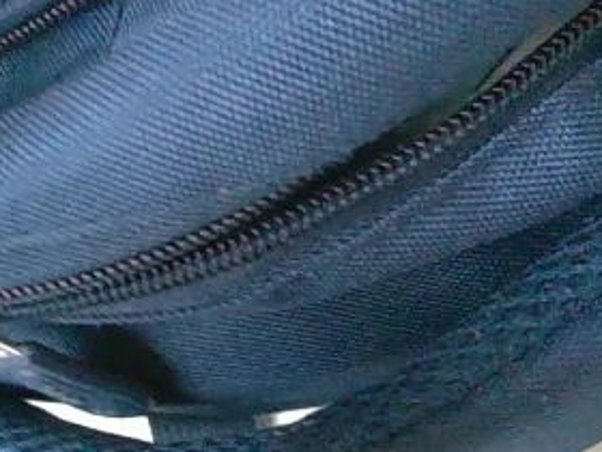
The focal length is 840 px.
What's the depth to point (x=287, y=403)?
About 0.131 m
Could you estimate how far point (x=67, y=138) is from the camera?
About 0.099 m
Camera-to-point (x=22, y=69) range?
About 0.112 m
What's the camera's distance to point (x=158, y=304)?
About 0.109 m
